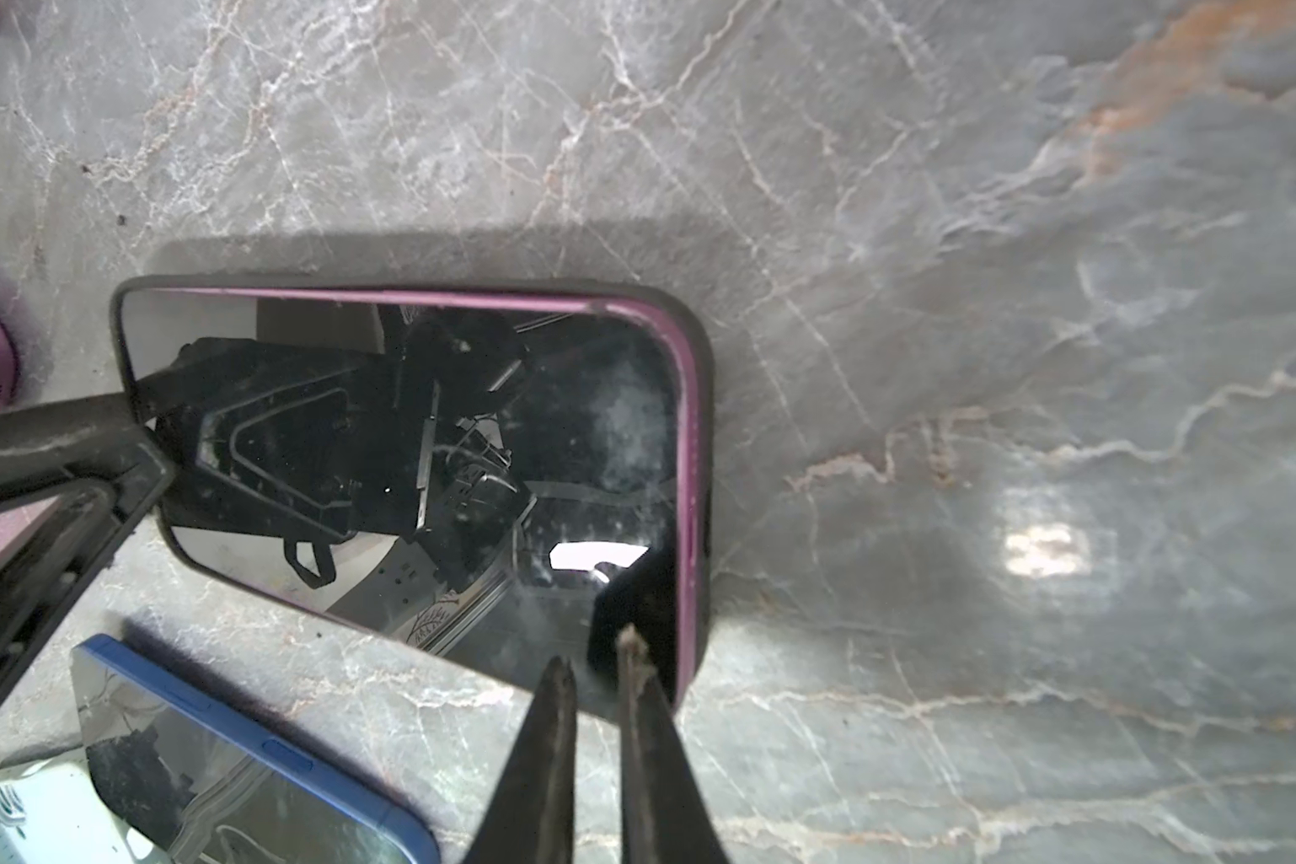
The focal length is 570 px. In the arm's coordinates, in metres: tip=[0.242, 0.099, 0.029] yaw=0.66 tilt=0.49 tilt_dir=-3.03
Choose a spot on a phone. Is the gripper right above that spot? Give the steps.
Phone: at (432, 439)
Spot straight below the gripper: (610, 653)
Gap right in the picture ~ -0.037 m
Gap up in the picture ~ 0.032 m
Picture right, in the arm's axes = (cos(yaw), sin(yaw)) = (cos(0.66), sin(0.66)) = (0.790, 0.613)
Picture up, in the arm's axes = (-sin(yaw), cos(yaw)) = (-0.613, 0.790)
Move = gap right * picture right + gap up * picture up = -0.037 * (0.790, 0.613) + 0.032 * (-0.613, 0.790) = (-0.049, 0.003) m
Goal = tip + move = (0.242, 0.099) + (-0.049, 0.003) = (0.193, 0.102) m
Distance to move = sqrt((-0.049)**2 + 0.003**2) = 0.049 m
Lined up (within 0.02 m)? 0.049 >= 0.02, so no
